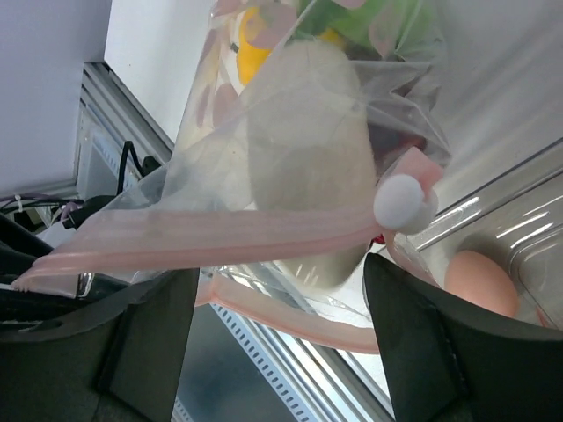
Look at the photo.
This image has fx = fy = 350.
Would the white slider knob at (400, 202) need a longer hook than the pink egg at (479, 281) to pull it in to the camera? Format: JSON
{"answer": "no"}
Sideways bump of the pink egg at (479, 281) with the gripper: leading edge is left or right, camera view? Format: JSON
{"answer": "right"}
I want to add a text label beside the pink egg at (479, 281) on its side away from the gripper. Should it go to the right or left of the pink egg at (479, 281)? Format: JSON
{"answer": "right"}
